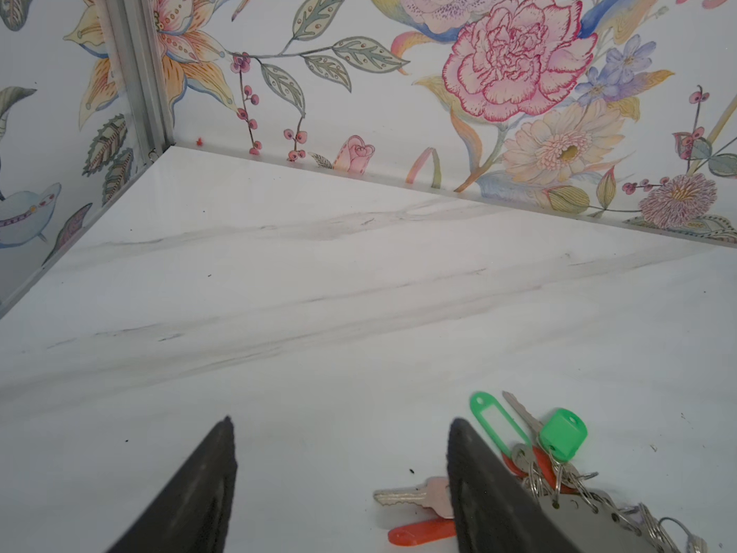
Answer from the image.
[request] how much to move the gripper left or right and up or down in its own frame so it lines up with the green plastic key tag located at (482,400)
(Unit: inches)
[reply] right by 4.3 in / down by 5.2 in
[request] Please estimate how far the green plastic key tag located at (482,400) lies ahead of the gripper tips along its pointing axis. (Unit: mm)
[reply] 125 mm
